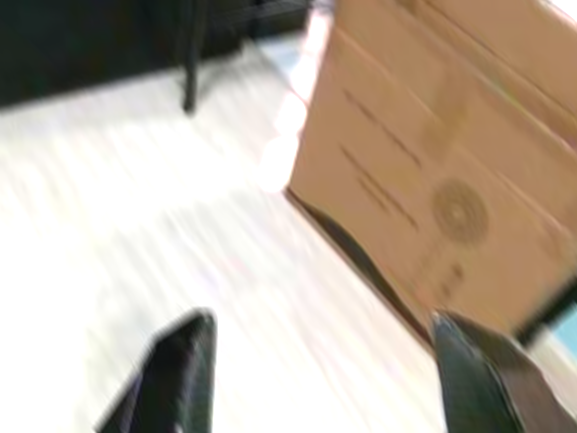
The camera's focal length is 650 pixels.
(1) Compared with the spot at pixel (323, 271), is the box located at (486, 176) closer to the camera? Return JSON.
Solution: {"result": true}
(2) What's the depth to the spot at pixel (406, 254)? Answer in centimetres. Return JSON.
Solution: {"result_cm": 89.6}
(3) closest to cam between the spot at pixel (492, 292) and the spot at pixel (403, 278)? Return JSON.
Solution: {"result": "spot at pixel (492, 292)"}
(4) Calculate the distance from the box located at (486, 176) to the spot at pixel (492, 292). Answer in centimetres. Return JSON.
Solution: {"result_cm": 15.0}
